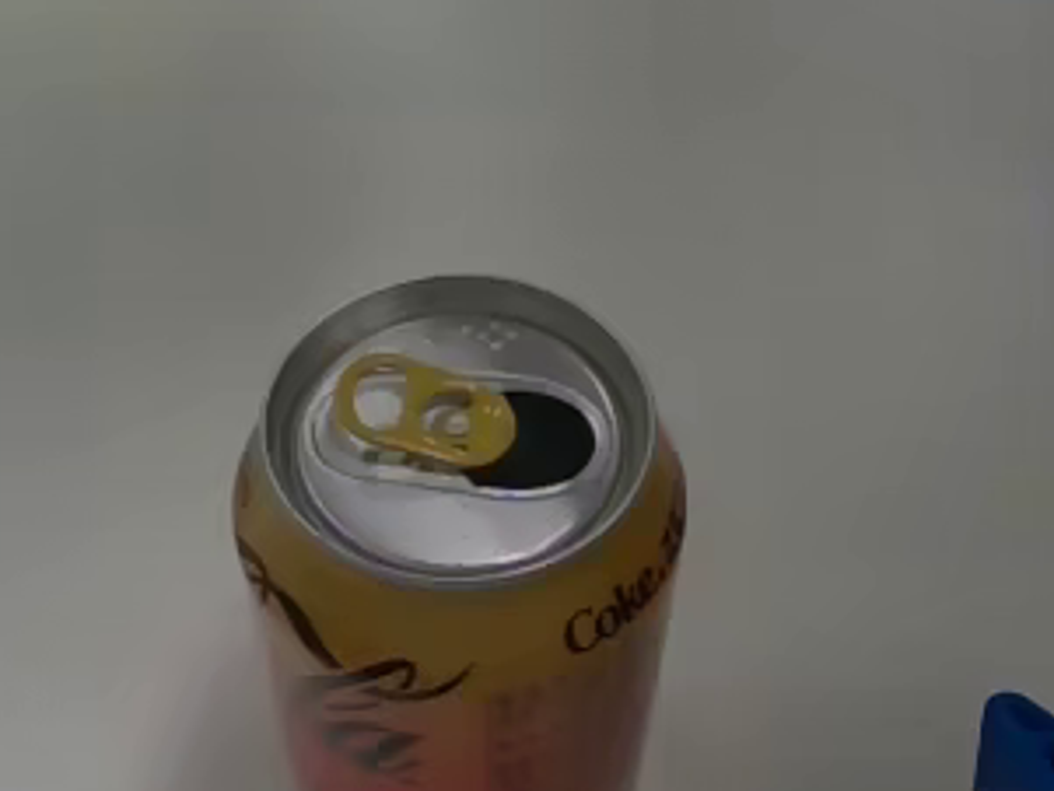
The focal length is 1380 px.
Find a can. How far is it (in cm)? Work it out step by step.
Location: (463, 561)
Opposite edges: (271, 656), (679, 554)
Size in pixels = √((679 − 271)² + (656 − 554)²) = 421 px
Actual size ≈ 6.0 cm
Distance = focal length × actual size / size in pixels = 1380 × 6.0 / 421 = 19.7 cm
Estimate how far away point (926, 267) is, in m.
0.384
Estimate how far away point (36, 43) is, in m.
0.459
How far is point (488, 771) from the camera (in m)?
0.201
